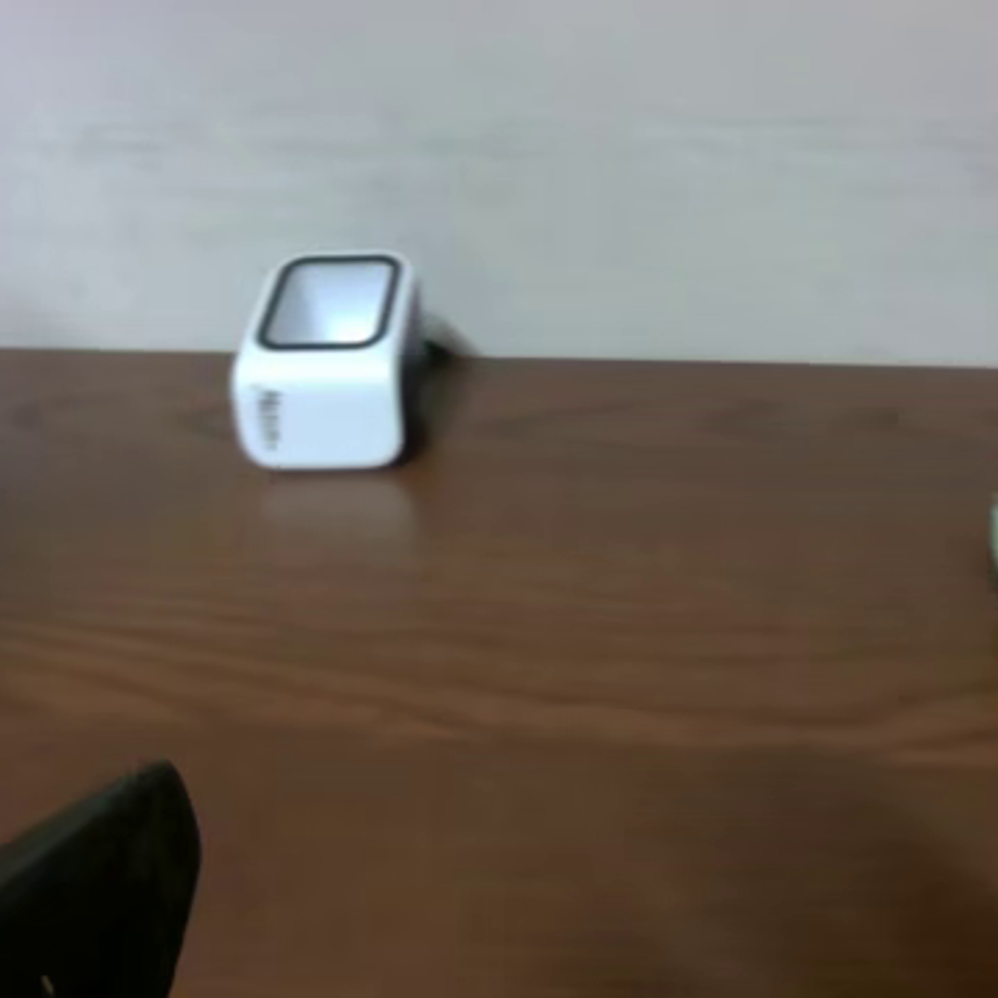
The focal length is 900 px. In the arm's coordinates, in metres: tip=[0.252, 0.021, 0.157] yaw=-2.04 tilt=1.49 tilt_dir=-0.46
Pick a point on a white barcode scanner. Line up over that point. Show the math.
White barcode scanner: pixel (328, 364)
Spot straight below the gripper: below the picture
Gap right in the picture ≈ -0.157 m
Gap up in the picture ≈ 0.368 m
Picture right, in the arm's axes = (cos(yaw), sin(yaw)) = (cos(-2.04), sin(-2.04)) = (-0.452, -0.892)
Picture up, in the arm's axes = (-sin(yaw), cos(yaw)) = (0.892, -0.452)
Move = gap right × picture right + gap up × picture up = -0.157 × (-0.452, -0.892) + 0.368 × (0.892, -0.452) = (0.399, -0.026) m
Target = tip + move = (0.252, 0.021) + (0.399, -0.026) = (0.651, -0.005) m
Length of the move = √(0.399² + (-0.026)²) = 0.400 m
Lined up before moving (within 0.02 m)? 0.400 ≥ 0.02, so no
